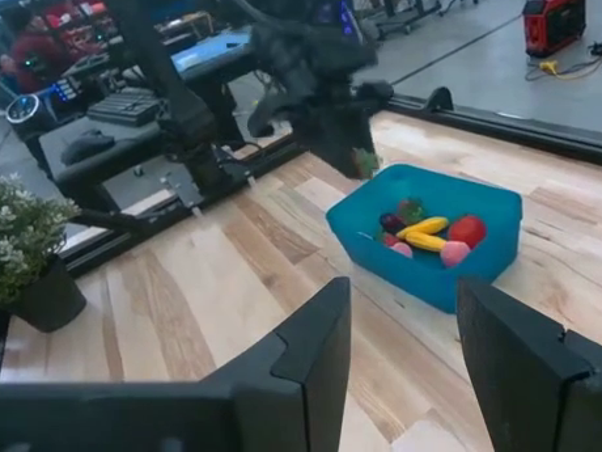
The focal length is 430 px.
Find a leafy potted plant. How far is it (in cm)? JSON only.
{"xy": [5, 273], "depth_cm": 47.2}
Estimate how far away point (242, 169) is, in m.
0.768
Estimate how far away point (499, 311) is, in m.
0.083
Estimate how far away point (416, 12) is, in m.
5.055
